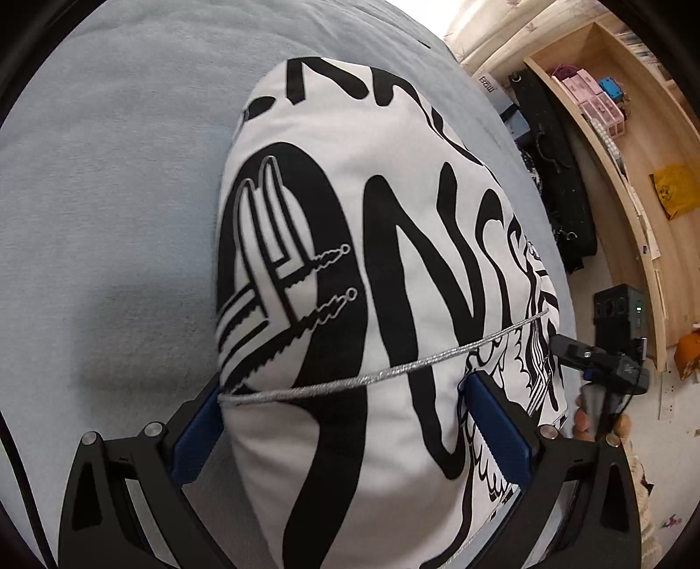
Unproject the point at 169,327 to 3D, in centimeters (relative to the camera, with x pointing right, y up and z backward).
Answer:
(-9.0, -1.4, -11.3)

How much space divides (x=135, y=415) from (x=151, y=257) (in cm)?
8.2

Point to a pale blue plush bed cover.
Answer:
[110,197]

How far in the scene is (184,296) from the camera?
0.399 ft

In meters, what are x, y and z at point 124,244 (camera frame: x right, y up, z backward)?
(-0.122, 0.029, -0.107)

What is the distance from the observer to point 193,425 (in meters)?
0.071

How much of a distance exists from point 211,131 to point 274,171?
0.117 m

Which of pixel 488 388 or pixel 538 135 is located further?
pixel 538 135

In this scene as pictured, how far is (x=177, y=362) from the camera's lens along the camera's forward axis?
111 millimetres

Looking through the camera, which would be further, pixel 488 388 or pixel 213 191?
pixel 213 191

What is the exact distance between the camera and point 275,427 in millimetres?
71

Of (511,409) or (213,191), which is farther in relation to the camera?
(213,191)

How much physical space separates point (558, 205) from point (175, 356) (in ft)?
3.398

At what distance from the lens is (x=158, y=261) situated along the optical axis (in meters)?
0.117

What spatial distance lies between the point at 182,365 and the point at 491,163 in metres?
0.553

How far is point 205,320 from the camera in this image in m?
0.125

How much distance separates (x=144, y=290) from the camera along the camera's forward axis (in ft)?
0.360

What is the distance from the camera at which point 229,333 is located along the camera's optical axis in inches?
3.05
